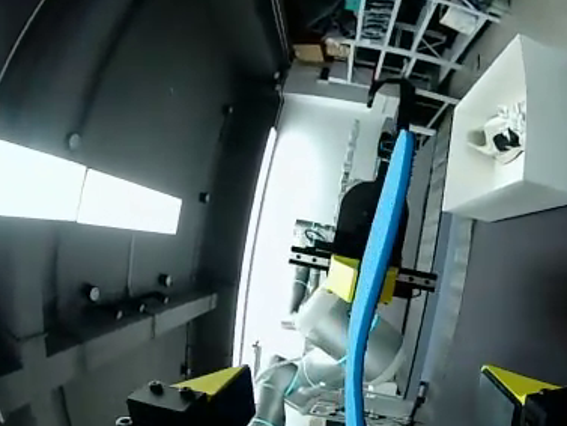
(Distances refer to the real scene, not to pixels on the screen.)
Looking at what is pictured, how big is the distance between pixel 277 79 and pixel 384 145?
249.5 centimetres

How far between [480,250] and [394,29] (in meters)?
3.97

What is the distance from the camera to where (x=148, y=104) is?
3.13 meters

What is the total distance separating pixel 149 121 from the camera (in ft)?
10.66

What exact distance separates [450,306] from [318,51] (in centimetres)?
447.1

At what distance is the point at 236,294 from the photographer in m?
4.88

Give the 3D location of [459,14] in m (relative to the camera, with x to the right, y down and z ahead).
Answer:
(1.628, -2.191, 2.473)

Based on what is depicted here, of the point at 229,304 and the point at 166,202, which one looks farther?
the point at 229,304

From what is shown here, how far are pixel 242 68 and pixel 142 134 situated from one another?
2.35 m

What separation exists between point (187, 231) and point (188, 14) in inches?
116.83

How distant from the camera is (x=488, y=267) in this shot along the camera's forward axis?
66.5cm

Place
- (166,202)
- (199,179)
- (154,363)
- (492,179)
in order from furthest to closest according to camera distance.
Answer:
(199,179)
(154,363)
(166,202)
(492,179)

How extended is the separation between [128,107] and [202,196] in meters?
2.19

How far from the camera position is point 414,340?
3.843 ft

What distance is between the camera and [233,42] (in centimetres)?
412.6

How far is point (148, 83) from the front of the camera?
3.00 meters

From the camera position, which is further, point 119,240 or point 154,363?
point 154,363

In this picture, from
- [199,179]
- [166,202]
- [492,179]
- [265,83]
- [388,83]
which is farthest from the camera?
[265,83]

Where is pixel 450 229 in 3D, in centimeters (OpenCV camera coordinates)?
(58.3, 4.9, 100.0)

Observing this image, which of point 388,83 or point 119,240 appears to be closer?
point 119,240

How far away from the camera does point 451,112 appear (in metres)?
3.51

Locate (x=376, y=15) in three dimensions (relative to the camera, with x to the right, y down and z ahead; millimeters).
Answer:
(878, -2288, 3000)

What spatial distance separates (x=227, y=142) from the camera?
510.1 centimetres
